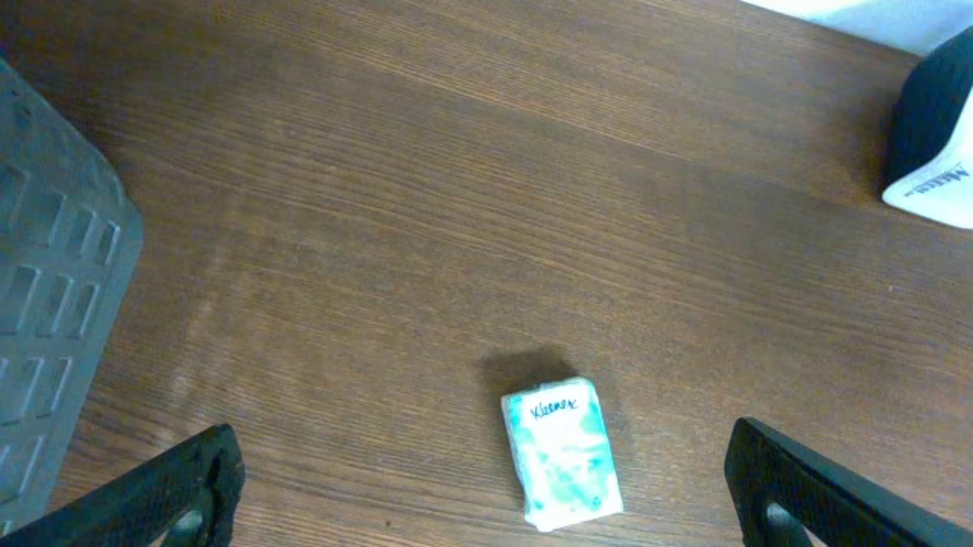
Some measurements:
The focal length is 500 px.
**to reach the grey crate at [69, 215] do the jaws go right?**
No

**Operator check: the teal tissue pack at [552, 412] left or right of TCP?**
Right

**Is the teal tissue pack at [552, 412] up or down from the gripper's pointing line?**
Down

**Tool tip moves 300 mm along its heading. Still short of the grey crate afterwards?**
No

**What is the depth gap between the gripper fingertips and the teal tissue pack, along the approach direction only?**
146 mm

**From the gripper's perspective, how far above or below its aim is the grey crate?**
Up: 2 mm

